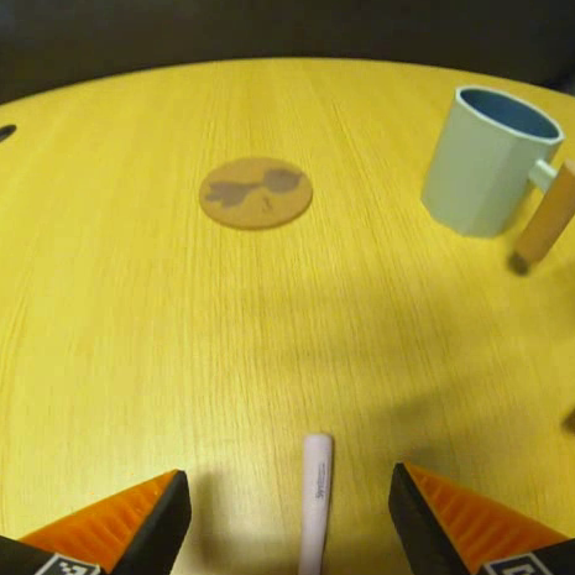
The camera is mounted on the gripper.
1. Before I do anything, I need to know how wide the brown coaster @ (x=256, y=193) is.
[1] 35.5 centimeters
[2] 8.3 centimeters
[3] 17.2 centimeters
2
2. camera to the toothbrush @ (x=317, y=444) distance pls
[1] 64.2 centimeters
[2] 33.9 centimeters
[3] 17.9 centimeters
3
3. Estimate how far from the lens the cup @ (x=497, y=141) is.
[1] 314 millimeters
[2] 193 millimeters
2
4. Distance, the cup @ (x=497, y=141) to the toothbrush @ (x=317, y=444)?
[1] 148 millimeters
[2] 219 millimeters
2
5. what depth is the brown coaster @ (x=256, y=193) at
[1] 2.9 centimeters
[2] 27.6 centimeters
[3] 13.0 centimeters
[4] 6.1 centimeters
2
